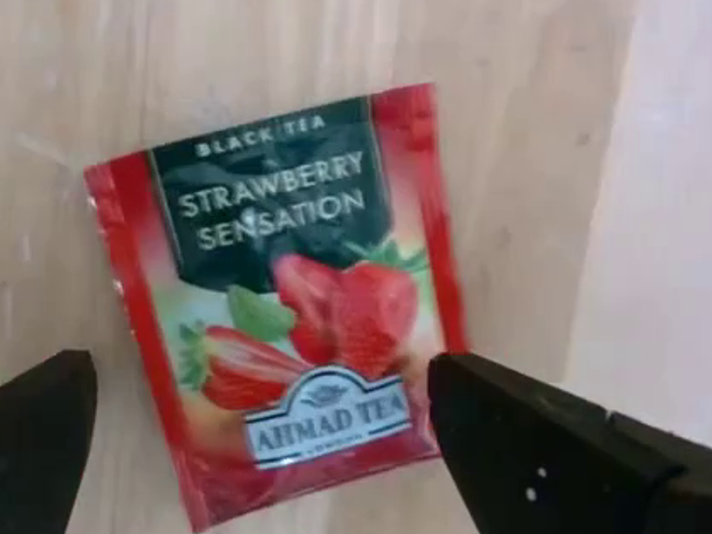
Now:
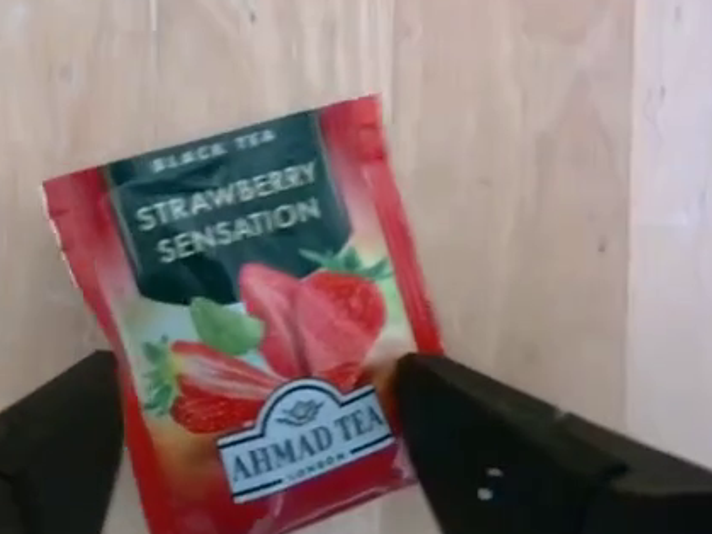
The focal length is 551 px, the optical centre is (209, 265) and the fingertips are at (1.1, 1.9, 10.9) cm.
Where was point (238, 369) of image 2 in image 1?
[268, 354]
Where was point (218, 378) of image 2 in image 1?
[248, 361]
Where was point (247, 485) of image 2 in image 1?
[268, 455]
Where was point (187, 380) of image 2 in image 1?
[219, 361]
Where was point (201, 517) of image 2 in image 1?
[224, 479]
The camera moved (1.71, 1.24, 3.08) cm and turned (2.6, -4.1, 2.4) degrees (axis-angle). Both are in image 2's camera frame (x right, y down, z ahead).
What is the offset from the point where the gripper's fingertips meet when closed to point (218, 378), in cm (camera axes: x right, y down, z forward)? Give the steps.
Match in image 1: (248, 361)
Lens distortion: small
With the camera's turn undone = (248, 361) rotated by (-2.6, 4.1, -2.4) degrees = (293, 385)
Shift in x = 293 − 218 = 75 px
Pixels from centre = 293 − 209 = 84 px
Depth = (focal length × move right − pixels from centre × move ahead) ÷ shift = (551 × 1.71 − 84 × 3.08) ÷ 75 = (942.21 − 258.72) ÷ 75 = 683.49 ÷ 75 = 9.1 cm
Right of the camera = (x − centre x) × depth ÷ focal length = (218 − 209) × 9.1 ÷ 551 = 0.1 cm
Down from the camera = (y − centre y) × depth ÷ focal length = (378 − 265) × 9.1 ÷ 551 = 1.9 cm
Offset = (right, down, depth) − fingertips = (0.1, 1.9, 9.1) − (1.1, 1.9, 10.9) = (-1.0, 0.0, -1.8) cm
Between the fingers? yes
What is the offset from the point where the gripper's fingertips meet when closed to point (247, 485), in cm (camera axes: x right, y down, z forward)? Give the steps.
Match in image 1: (268, 455)
Lens distortion: small
With the camera's turn undone = (268, 455) rotated by (-2.6, 4.1, -2.4) degrees = (318, 482)
Shift in x = 318 − 247 = 71 px
Pixels from centre = 318 − 209 = 109 px
Depth = (focal length × move right − pixels from centre × move ahead) ÷ shift = (551 × 1.71 − 109 × 3.08) ÷ 71 = (942.21 − 335.72) ÷ 71 = 606.49 ÷ 71 = 8.5 cm
Right of the camera = (x − centre x) × depth ÷ focal length = (247 − 209) × 8.5 ÷ 551 = 0.6 cm
Down from the camera = (y − centre y) × depth ÷ focal length = (485 − 265) × 8.5 ÷ 551 = 3.4 cm
Offset = (right, down, depth) − fingertips = (0.6, 3.4, 8.5) − (1.1, 1.9, 10.9) = (-0.5, 1.5, -2.4) cm
Between the fingers? maybe
